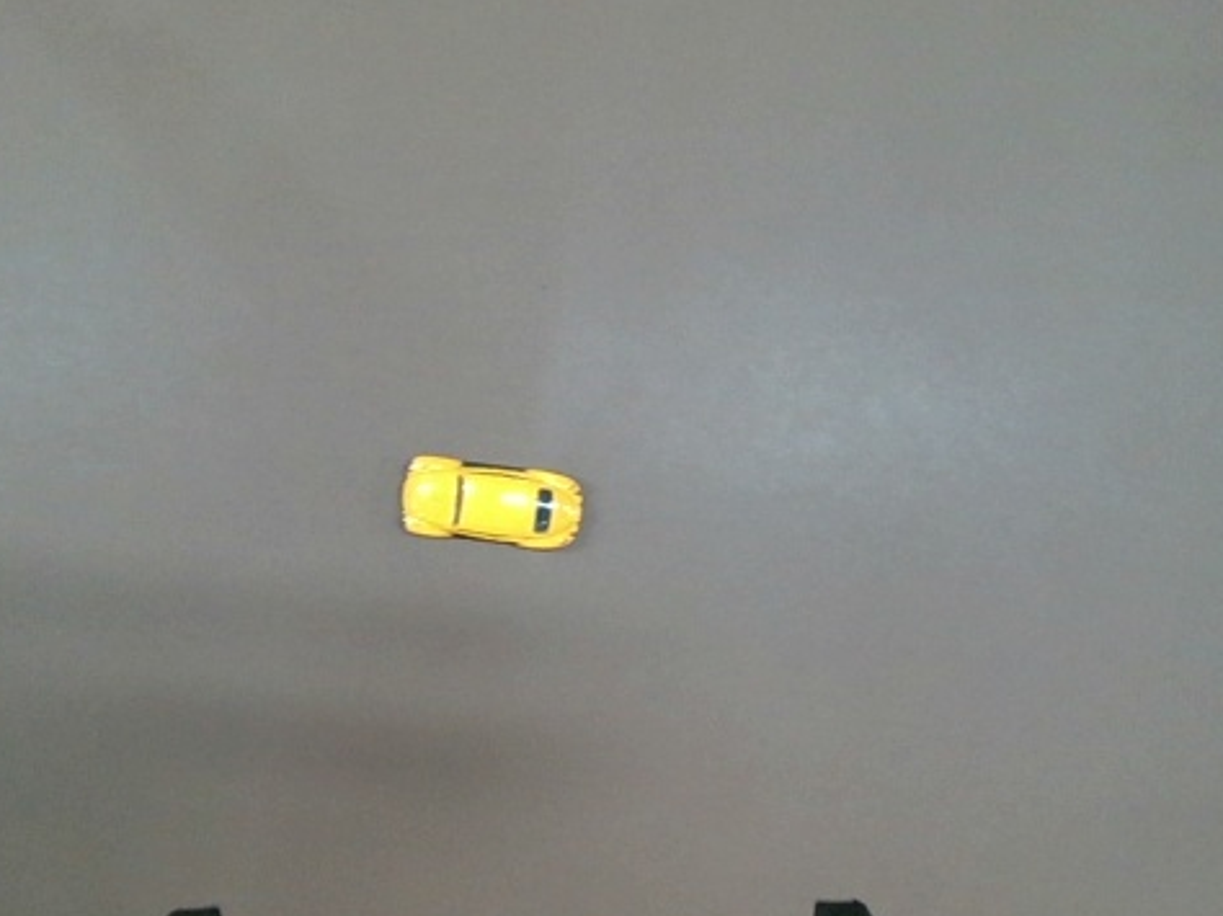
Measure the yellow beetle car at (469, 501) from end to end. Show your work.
Actual size ≈ 10.6 cm
Edges: (401, 493), (582, 515)
Size in the image = √((582 − 401)² + (515 − 493)²) = 182 px
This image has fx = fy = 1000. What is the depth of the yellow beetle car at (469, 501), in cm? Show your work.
Depth = focal length × actual size ÷ size in the image = 1000 × 10.6 ÷ 182 = 58.2 cm
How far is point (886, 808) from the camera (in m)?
0.61
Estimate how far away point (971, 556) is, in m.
0.60
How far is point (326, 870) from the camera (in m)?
0.63
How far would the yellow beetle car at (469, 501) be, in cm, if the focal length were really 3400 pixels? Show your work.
Depth = focal length × actual size ÷ size in the image = 3400 × 10.6 ÷ 182 = 198.0 cm
